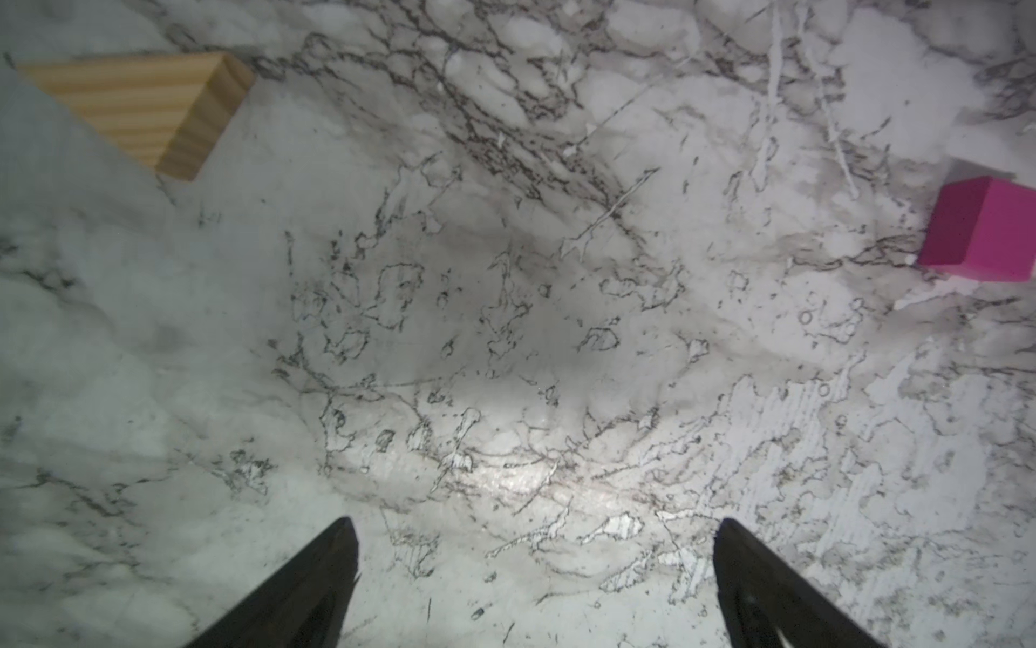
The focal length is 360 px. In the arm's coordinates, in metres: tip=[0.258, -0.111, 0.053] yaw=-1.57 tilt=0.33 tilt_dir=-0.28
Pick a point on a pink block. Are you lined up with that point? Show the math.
Pink block: pixel (958, 252)
Spot straight below the gripper: (517, 451)
Gap right in the image ≈ 0.167 m
Gap up in the image ≈ 0.073 m
Image right, in the arm's axes = (cos(yaw), sin(yaw)) = (cos(-1.57), sin(-1.57)) = (0.001, -1.000)
Image up, in the arm's axes = (-sin(yaw), cos(yaw)) = (1.000, 0.001)
Move = gap right · image right + gap up · image up = 0.167 · (0.001, -1.000) + 0.073 · (1.000, 0.001) = (0.073, -0.167) m
Goal = tip + move = (0.258, -0.111) + (0.073, -0.167) = (0.331, -0.278) m
Distance to move = √(0.073² + (-0.167)²) = 0.182 m
Lined up (within 0.02 m)? 0.182 ≥ 0.02, so no
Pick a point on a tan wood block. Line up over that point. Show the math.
Tan wood block: pixel (159, 104)
Spot straight below the gripper: (517, 451)
Gap right in the image ≈ -0.104 m
Gap up in the image ≈ 0.109 m
Image right, in the arm's axes = (cos(yaw), sin(yaw)) = (cos(-1.57), sin(-1.57)) = (0.001, -1.000)
Image up, in the arm's axes = (-sin(yaw), cos(yaw)) = (1.000, 0.001)
Move = gap right · image right + gap up · image up = -0.104 · (0.001, -1.000) + 0.109 · (1.000, 0.001) = (0.109, 0.104) m
Goal = tip + move = (0.258, -0.111) + (0.109, 0.104) = (0.367, -0.007) m
Distance to move = √(0.109² + 0.104²) = 0.151 m
Lined up already (within 0.02 m)? 0.151 ≥ 0.02, so no
